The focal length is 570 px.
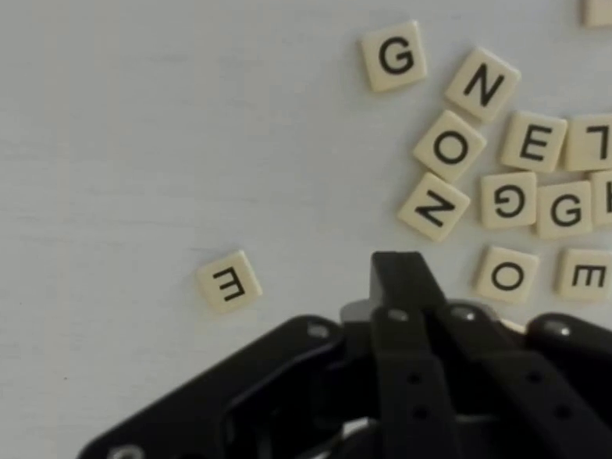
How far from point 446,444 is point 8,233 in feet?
0.58

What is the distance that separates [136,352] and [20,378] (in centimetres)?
4.6

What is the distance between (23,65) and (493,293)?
0.18 meters

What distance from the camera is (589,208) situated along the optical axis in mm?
200

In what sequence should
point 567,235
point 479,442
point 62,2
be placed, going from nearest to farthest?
point 479,442 → point 62,2 → point 567,235

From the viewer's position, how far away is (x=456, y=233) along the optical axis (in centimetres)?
20.6

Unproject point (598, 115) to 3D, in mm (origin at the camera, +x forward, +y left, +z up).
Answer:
(192, -98, 38)

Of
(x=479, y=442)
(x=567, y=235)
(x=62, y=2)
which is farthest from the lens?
(x=567, y=235)

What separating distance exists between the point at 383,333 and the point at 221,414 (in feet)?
0.13

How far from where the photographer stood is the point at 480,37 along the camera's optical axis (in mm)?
187

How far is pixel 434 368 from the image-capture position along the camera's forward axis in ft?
0.33

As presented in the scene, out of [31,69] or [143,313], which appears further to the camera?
[143,313]

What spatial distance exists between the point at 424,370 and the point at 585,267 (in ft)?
0.44

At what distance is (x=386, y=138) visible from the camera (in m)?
0.20

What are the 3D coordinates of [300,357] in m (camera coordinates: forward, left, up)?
(0.111, 0.001, -0.025)

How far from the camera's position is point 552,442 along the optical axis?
8.3 centimetres

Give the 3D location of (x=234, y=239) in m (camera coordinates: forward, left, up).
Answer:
(0.205, 0.026, -0.003)

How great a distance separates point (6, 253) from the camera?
0.669 ft

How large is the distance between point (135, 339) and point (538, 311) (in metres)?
0.15

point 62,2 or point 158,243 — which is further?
point 158,243

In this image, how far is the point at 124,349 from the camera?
0.707 ft

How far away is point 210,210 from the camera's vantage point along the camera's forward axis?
0.20 m

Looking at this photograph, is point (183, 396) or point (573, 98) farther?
point (573, 98)
